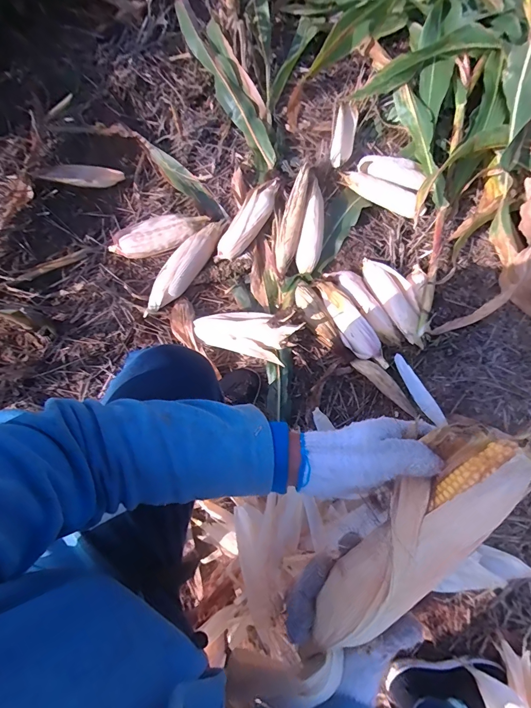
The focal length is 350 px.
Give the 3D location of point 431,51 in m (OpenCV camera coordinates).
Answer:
(0.454, -0.828, 0.961)

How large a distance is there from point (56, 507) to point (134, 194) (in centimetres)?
97.4

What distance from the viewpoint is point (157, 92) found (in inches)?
41.21

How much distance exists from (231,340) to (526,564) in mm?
776

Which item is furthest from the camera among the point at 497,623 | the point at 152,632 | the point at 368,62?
the point at 368,62

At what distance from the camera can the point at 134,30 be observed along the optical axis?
1.067 metres

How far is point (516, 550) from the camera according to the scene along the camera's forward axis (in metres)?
0.729

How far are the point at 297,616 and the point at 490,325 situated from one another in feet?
2.681

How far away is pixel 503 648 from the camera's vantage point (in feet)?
2.267

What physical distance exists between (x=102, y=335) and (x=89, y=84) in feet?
2.418

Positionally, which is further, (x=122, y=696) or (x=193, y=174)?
(x=193, y=174)

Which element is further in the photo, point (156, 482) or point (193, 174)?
point (193, 174)

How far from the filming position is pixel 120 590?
0.272 meters

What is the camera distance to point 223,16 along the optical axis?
1030mm

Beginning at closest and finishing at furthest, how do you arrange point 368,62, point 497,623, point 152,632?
point 152,632
point 497,623
point 368,62

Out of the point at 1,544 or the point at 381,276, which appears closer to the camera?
the point at 1,544

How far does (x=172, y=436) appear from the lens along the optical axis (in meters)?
0.306

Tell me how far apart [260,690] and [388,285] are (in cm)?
78.5

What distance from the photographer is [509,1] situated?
39.10 inches

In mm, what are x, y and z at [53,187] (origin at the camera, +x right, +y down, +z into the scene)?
(-581, -457, 962)

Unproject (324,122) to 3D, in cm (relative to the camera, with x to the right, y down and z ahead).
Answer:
(16.9, -66.2, 100.7)

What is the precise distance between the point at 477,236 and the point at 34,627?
3.666ft

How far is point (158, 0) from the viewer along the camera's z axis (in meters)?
1.071
